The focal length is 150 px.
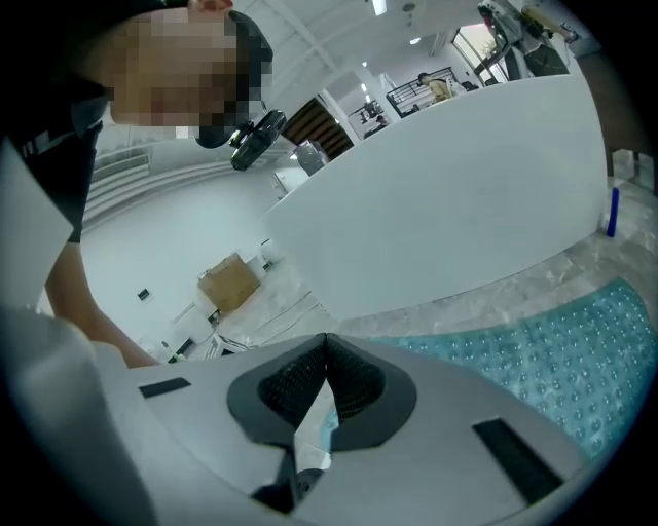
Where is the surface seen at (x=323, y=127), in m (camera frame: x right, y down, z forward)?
(-0.147, -3.625, 3.440)

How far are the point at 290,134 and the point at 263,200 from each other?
196.8cm

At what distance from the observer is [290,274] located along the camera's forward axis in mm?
1929

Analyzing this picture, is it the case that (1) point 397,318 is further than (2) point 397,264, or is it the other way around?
(1) point 397,318

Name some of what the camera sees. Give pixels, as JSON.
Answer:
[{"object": "mat", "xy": [555, 349]}]

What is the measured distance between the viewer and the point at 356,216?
442 millimetres

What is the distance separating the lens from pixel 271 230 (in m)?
0.574

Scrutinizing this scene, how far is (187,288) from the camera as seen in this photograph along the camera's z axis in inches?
82.36

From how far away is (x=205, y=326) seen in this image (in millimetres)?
1678

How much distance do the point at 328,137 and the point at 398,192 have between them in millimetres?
4804

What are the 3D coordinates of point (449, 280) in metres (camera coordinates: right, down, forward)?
(0.410, 0.066, 0.447)

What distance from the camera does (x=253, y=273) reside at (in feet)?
8.069

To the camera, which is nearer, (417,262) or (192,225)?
(417,262)

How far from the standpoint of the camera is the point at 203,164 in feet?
7.656

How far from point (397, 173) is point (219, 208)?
3786 mm

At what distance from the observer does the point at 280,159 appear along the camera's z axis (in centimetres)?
488.9

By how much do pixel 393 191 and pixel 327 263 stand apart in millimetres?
326
